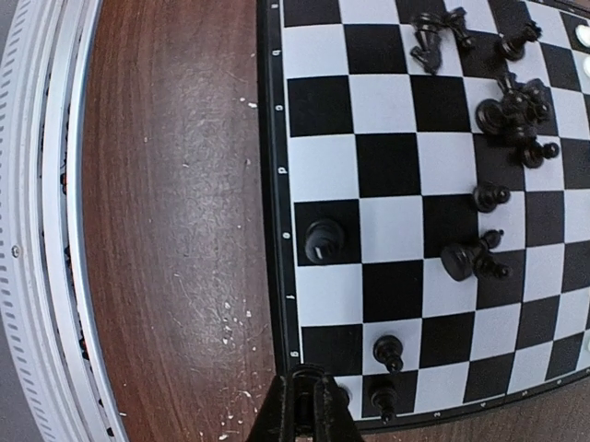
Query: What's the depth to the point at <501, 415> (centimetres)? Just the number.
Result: 16.4
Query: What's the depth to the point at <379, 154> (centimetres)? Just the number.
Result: 14.6
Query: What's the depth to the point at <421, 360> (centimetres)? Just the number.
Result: 15.0
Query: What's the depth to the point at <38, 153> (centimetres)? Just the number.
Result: 17.9
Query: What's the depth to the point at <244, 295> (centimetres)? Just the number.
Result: 17.2
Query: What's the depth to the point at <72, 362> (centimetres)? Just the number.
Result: 18.6
